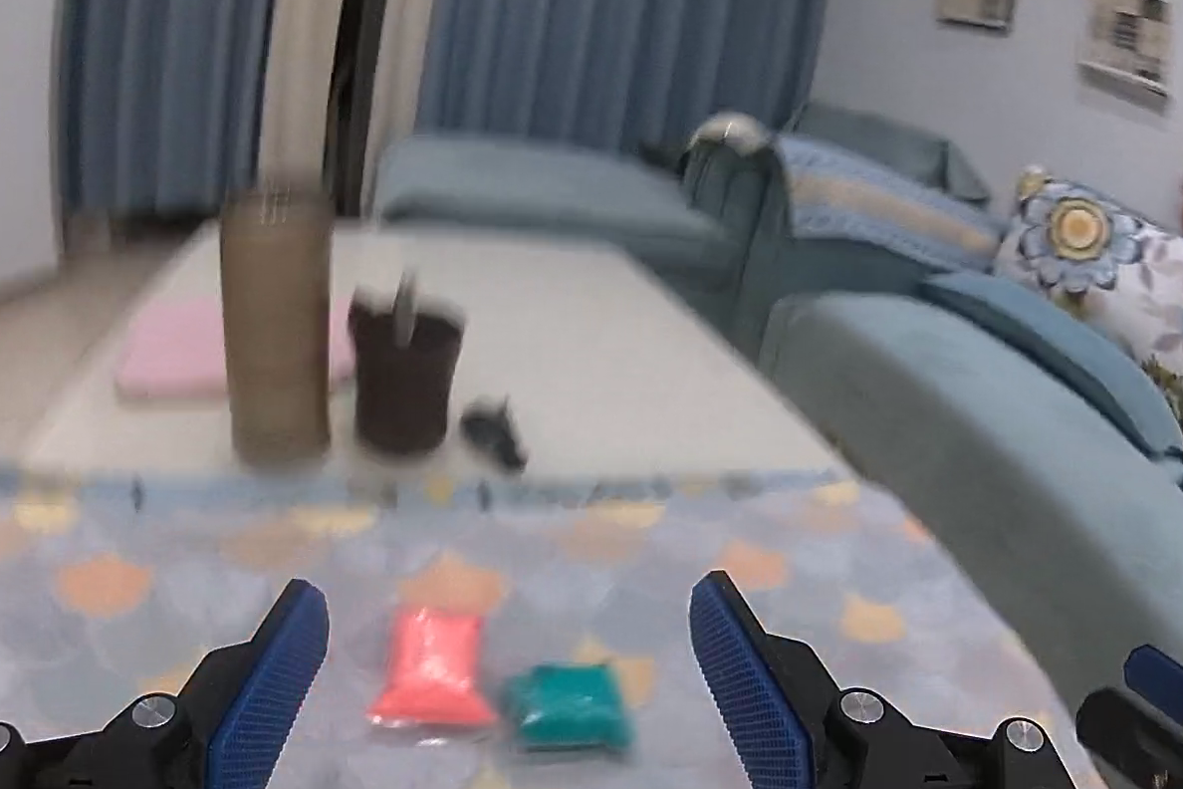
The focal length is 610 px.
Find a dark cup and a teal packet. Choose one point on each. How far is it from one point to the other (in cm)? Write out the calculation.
Dark cup: at (407, 384), depth ≈ 39.8 cm
Teal packet: at (572, 707), depth ≈ 24.5 cm
Gap in the image plane ≈ 17.7 cm
Depth gap = 39.8 − 24.5 = 15.3 cm
Straight-line distance = √(gap in the image plane² + depth gap²) = √(17.7² + 15.3²) = 23.4 cm
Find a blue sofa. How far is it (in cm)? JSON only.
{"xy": [1010, 488], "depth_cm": 57.0}
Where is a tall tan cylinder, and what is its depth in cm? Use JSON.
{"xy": [275, 329], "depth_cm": 34.3}
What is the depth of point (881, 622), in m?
0.34
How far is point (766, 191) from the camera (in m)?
1.05
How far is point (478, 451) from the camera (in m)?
0.45
